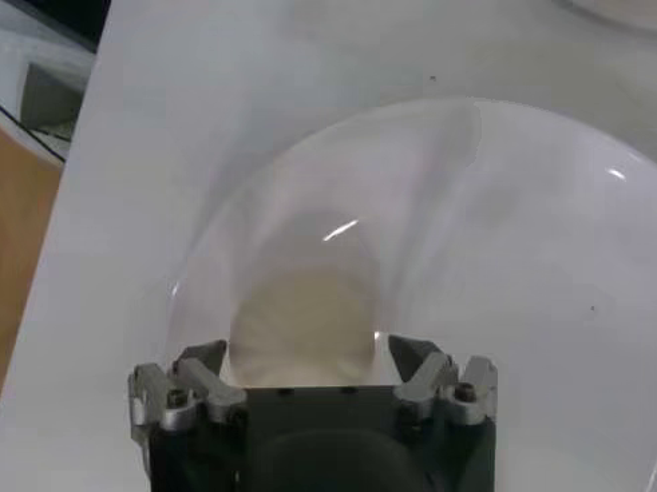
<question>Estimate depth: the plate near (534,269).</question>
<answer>25.1 centimeters</answer>
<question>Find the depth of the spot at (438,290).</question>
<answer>25.3 centimeters</answer>
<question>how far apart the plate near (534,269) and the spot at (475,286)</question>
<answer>3.3 centimeters</answer>
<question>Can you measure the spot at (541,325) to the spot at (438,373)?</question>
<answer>10.7 centimeters</answer>
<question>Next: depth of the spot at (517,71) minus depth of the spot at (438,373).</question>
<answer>8.3 centimeters</answer>
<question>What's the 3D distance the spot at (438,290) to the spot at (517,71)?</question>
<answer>13.2 centimeters</answer>
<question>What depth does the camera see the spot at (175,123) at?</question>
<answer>26.3 centimeters</answer>
